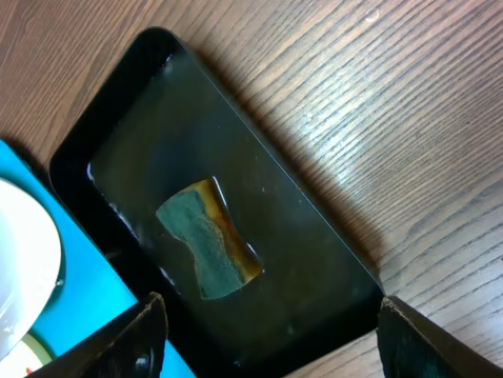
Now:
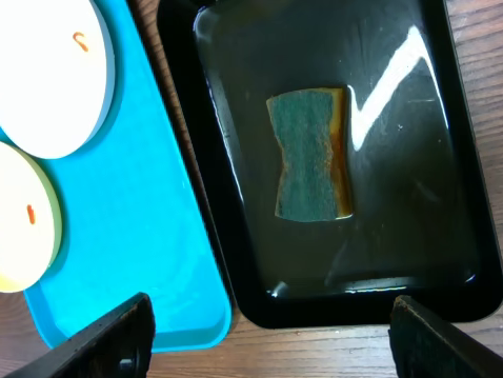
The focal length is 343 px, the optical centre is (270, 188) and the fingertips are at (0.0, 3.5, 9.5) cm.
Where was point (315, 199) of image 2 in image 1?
[222, 275]
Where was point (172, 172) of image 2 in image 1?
[119, 292]
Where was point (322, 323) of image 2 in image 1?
[290, 370]
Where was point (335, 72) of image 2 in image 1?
[200, 167]
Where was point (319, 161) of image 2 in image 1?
[213, 242]
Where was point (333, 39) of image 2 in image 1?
[187, 143]
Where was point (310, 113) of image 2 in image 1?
[187, 210]
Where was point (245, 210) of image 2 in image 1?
[186, 301]
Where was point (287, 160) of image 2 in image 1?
[192, 250]
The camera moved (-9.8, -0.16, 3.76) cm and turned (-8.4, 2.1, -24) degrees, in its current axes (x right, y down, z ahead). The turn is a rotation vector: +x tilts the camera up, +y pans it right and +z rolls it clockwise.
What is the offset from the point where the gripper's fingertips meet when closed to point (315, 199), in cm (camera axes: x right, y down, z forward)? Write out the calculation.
In image 1: (222, 275)
Lens distortion: small
Corrected for the turn = (222, 275) rotated by (8.4, -2.1, 24) degrees = (190, 196)
Shift in x = 190 - 315 = -125 px
Pixels from centre = 190 - 270 = -80 px
Depth = (focal length * move right - pixels from centre * move ahead) / shift = (343 * (-9.8) - (-80) * 3.76) / (-125) = (-3361.4 - (-300.8)) / (-125) = -3060.6 / (-125) = 24.5 cm
Right of the camera = (x - centre x) * depth / focal length = (315 - 270) * 24.5 / 343 = 3.2 cm
Down from the camera = (y - centre y) * depth / focal length = (199 - 188) * 24.5 / 343 = 0.8 cm
From the fingertips = (right, down, depth) - fingertips = (3.2, 0.8, 24.5) - (0.0, 3.5, 9.5) = (3.2, -2.7, 15.0) cm
Is that point where the fingertips would close? no
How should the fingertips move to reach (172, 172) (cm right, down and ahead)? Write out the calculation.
In image 1: (119, 292)
Lens distortion: small
Corrected for the turn = (119, 292) rotated by (8.4, -2.1, 24) degrees = (88, 170)
Shift in x = 88 - 172 = -84 px
Pixels from centre = 88 - 270 = -182 px
Depth = (focal length * move right - pixels from centre * move ahead) / shift = (343 * (-9.8) - (-182) * 3.76) / (-84) = (-3361.4 - (-684.32)) / (-84) = -2677.08 / (-84) = 31.9 cm
Right of the camera = (x - centre x) * depth / focal length = (172 - 270) * 31.9 / 343 = -9.1 cm
Down from the camera = (y - centre y) * depth / focal length = (172 - 188) * 31.9 / 343 = -1.5 cm
From the fingertips = (right, down, depth) - fingertips = (-9.1, -1.5, 31.9) - (0.0, 3.5, 9.5) = (-9.1, -5.0, 22.4) cm
Is that point where the fingertips would close? no
